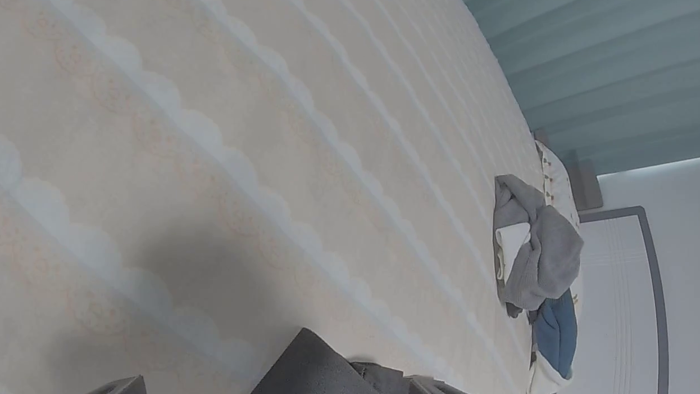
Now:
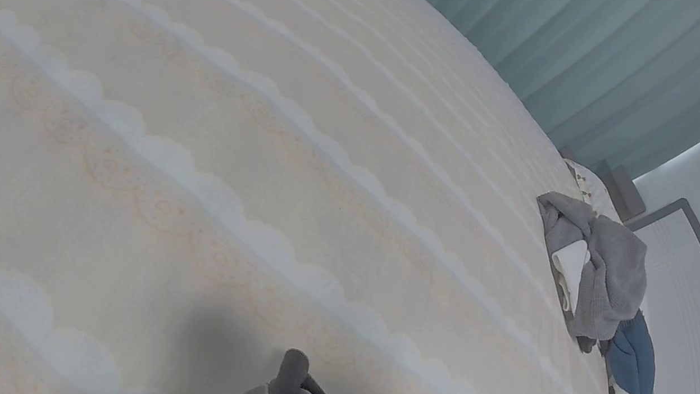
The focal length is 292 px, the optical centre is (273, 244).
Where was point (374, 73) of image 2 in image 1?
[370, 50]
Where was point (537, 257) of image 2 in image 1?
[481, 231]
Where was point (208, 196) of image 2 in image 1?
[231, 165]
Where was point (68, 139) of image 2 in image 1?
[116, 108]
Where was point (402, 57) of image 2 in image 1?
[399, 31]
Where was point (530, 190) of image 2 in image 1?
[490, 170]
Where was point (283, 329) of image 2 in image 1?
[278, 269]
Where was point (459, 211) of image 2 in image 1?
[419, 185]
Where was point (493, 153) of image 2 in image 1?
[463, 132]
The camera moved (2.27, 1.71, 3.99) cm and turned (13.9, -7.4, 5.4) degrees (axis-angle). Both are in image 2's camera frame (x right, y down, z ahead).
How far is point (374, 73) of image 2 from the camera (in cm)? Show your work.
Same point in image 1: (370, 50)
Lens distortion: too large to triangulate
Estimated depth ≈ 23.2 cm
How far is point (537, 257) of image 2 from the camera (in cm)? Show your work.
Same point in image 1: (481, 231)
Lens distortion: too large to triangulate
Estimated depth ≈ 26.6 cm
